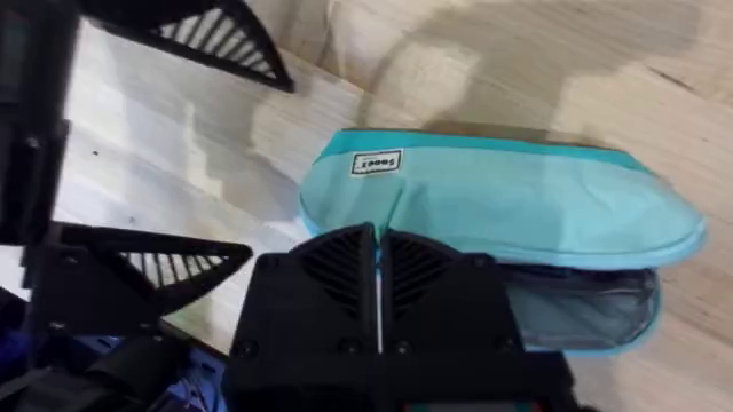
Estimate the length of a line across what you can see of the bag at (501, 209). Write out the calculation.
Actual size ≈ 21.5 cm
Endpoints: (351, 130), (660, 294)
Size in pixels = √((660 - 351)² + (294 - 130)²) = 350 px
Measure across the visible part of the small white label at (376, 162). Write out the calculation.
Actual size ≈ 3.1 cm
Endpoints: (353, 164), (400, 161)
Size in pixels = √((400 - 353)² + (164 - 161)²) = 47 px
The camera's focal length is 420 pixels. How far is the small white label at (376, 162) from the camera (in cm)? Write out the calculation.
Depth = focal length · actual size / size in pixels = 420 · 3.1 / 47 = 27.7 cm
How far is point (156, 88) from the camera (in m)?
0.337
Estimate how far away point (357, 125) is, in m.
0.310
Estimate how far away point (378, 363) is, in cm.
10.1
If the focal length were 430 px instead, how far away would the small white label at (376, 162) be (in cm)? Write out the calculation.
Depth = focal length · actual size / size in pixels = 430 · 3.1 / 47 = 28.4 cm
